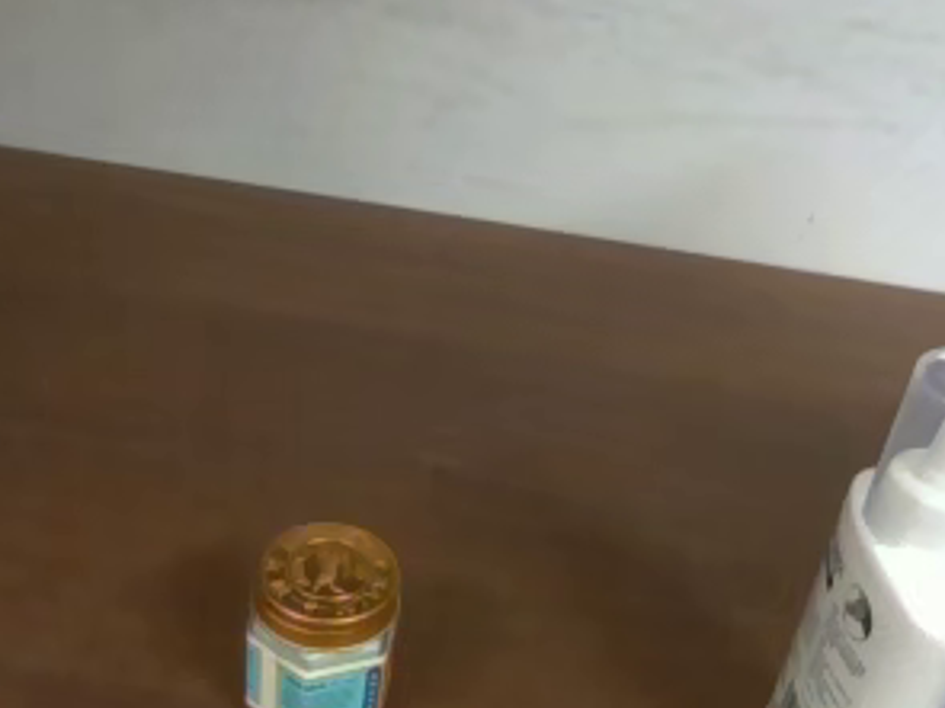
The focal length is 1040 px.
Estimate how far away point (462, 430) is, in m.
0.440
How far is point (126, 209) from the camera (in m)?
0.595
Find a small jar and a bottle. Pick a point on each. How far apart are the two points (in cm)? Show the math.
Small jar: pixel (321, 623), depth ≈ 26.9 cm
Bottle: pixel (898, 616), depth ≈ 23.1 cm
Offset across the image ≈ 13.4 cm
Depth offset = 26.9 - 23.1 = 3.8 cm
Straight-line distance = √(offset across the image² + depth offset²) = √(13.4² + 3.8²) = 13.9 cm
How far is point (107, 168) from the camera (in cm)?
65.0
